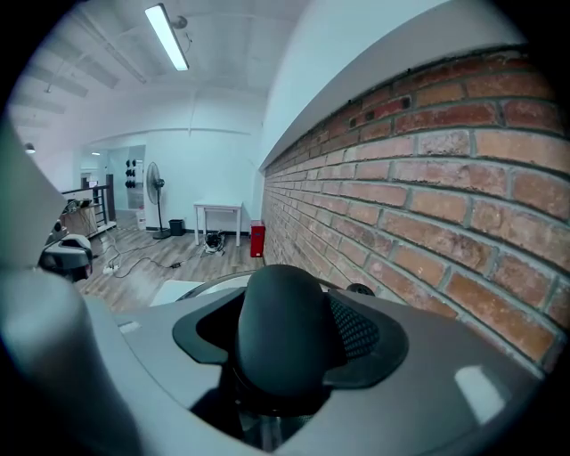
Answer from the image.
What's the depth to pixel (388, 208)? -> 0.26 meters.
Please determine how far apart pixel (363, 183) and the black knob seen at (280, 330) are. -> 0.39 meters.
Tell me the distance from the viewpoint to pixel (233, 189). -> 2.51 meters.
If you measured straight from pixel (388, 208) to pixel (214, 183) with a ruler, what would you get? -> 2.80 meters.
